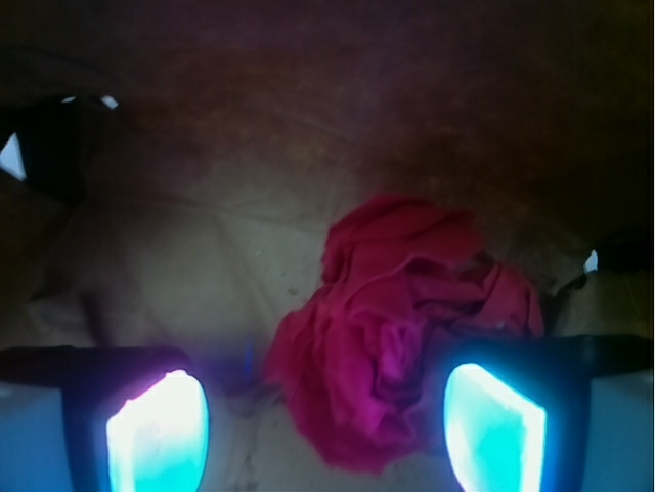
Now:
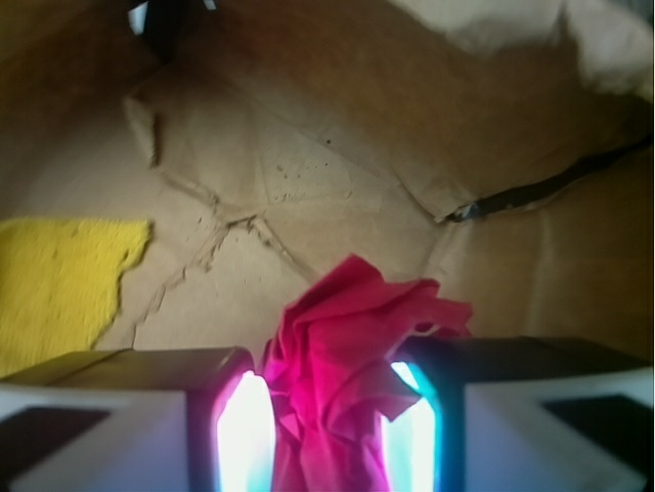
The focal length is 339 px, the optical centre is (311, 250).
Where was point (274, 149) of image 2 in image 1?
[275, 267]
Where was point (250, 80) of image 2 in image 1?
[205, 185]
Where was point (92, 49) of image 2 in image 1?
out of view
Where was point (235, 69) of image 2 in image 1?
[178, 177]
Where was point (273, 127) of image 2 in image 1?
[262, 237]
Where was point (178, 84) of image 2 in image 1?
[104, 229]
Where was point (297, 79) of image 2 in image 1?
[272, 160]
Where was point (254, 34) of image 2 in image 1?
[187, 121]
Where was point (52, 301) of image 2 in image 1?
out of view
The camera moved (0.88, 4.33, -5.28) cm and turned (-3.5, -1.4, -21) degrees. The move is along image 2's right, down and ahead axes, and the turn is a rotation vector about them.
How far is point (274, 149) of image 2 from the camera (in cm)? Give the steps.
Match in image 1: (275, 267)
Lens distortion: small
Corrected for the turn = (275, 267) rotated by (3.5, 1.4, 21) degrees = (283, 234)
Disparity in y = 234 − 149 = 85 px
Pixels from centre = 234 − 250 = -16 px
Depth = (focal length × move down − pixels from centre × move ahead) ÷ disparity = (339 × 4.33 − (-16) × (-5.28)) ÷ 85 = (1467.87 − 84.48) ÷ 85 = 1383.39 ÷ 85 = 16.3 cm
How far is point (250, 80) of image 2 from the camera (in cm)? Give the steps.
Match in image 1: (205, 185)
Lens distortion: small
Corrected for the turn = (205, 185) rotated by (3.5, 1.4, 21) degrees = (246, 131)
Disparity in y = 131 − 80 = 51 px
Pixels from centre = 131 − 250 = -119 px
Depth = (focal length × move down − pixels from centre × move ahead) ÷ disparity = (339 × 4.33 − (-119) × (-5.28)) ÷ 51 = (1467.87 − 628.32) ÷ 51 = 839.55 ÷ 51 = 16.5 cm
